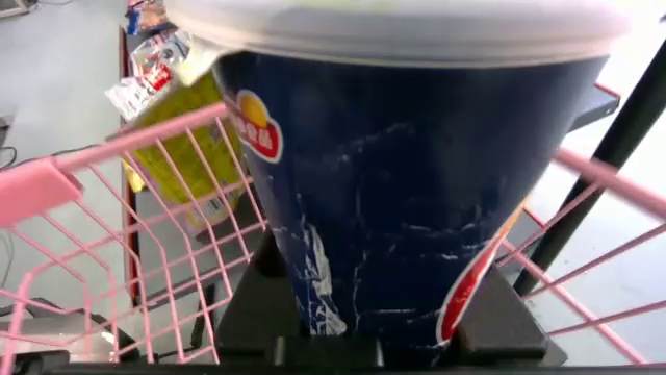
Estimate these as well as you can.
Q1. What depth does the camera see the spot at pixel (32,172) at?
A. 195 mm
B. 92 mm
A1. A

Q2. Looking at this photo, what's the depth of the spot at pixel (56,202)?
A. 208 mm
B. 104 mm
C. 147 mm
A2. A

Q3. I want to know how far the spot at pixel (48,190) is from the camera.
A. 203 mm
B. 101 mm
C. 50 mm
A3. A

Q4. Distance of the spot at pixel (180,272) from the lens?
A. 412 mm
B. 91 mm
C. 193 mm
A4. A

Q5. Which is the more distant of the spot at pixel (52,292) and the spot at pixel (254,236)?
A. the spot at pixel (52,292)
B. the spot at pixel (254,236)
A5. A

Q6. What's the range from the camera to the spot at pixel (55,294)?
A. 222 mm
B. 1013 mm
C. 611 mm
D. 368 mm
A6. C

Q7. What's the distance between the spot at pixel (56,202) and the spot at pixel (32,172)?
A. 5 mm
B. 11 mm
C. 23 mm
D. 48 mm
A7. C

